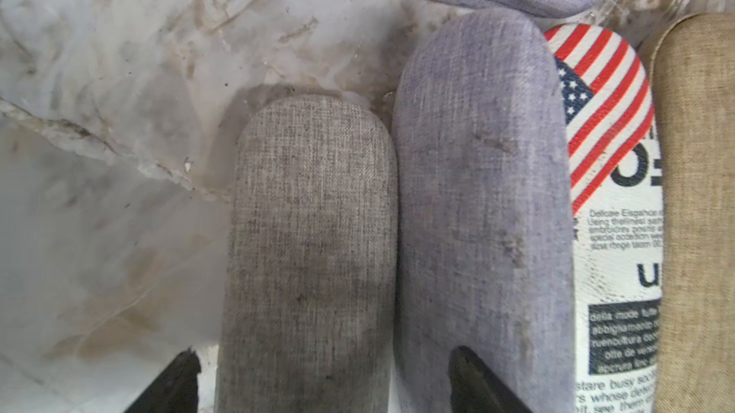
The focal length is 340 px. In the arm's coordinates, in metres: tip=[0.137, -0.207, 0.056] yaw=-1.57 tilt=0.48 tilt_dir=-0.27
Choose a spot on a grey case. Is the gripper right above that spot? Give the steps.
Grey case: pixel (309, 254)
Going straight down, the gripper lands at: (318, 351)
Offset right in the picture ~ -0.002 m
Offset up in the picture ~ 0.028 m
Picture right, in the arm's axes = (cos(yaw), sin(yaw)) = (cos(-1.57), sin(-1.57)) = (0.001, -1.000)
Picture up, in the arm's axes = (-sin(yaw), cos(yaw)) = (1.000, 0.001)
Move = offset right * picture right + offset up * picture up = -0.002 * (0.001, -1.000) + 0.028 * (1.000, 0.001) = (0.028, 0.002) m
Target = tip + move = (0.137, -0.207) + (0.028, 0.002) = (0.165, -0.205) m
Distance to move = sqrt(0.028**2 + 0.002**2) = 0.028 m
Lined up (within 0.02 m)? 0.028 >= 0.02, so no
